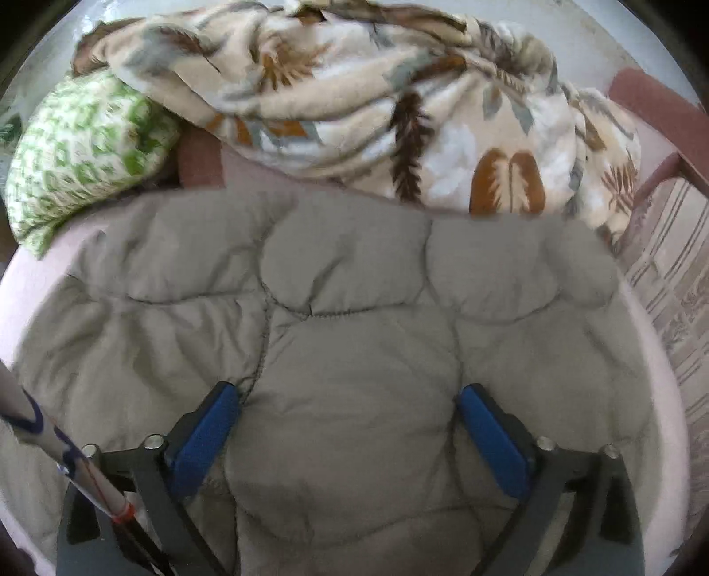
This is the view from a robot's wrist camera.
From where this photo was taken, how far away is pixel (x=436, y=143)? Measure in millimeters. The depth is 274mm.
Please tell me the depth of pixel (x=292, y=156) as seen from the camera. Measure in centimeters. That's 26.0cm.
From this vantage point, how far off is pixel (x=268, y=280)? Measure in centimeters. It's 12.9cm away.
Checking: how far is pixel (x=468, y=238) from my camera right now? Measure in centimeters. Approximately 15.5cm.
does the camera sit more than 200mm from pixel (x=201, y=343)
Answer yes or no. no
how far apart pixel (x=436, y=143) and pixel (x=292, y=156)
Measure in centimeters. That's roughly 17.0cm.
